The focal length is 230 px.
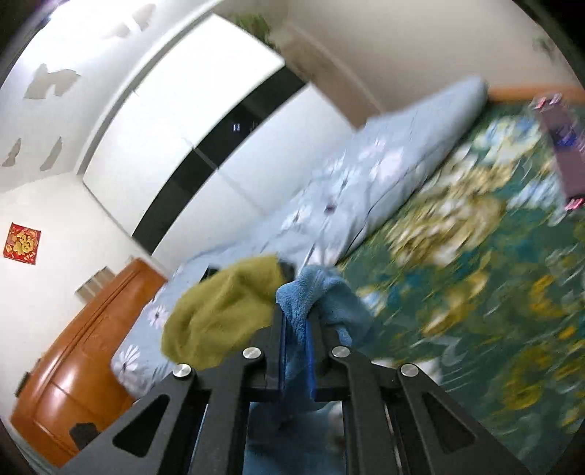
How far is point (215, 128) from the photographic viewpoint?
4.985 ft

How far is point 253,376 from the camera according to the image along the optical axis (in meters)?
0.072

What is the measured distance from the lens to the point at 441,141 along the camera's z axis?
16.34 inches

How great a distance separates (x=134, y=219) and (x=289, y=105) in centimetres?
170.6

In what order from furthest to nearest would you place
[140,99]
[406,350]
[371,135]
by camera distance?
[140,99], [371,135], [406,350]

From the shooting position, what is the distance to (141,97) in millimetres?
1300

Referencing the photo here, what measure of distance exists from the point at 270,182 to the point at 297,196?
617 millimetres

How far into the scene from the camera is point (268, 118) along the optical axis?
1.529 meters

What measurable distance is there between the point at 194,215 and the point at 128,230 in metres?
0.779

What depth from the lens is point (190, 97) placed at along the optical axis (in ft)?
4.538

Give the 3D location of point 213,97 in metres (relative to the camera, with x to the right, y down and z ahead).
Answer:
(-0.633, -1.232, 1.413)

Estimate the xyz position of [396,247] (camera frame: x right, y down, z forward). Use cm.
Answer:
(19.2, -0.6, 38.3)

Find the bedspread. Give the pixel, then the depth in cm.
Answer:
[475,274], 21.4 cm

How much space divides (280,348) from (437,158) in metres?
0.557

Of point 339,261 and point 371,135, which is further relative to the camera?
point 371,135

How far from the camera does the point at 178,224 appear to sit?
178.2 centimetres

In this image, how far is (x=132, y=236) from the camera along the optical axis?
1.783 meters

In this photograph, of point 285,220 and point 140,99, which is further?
point 140,99
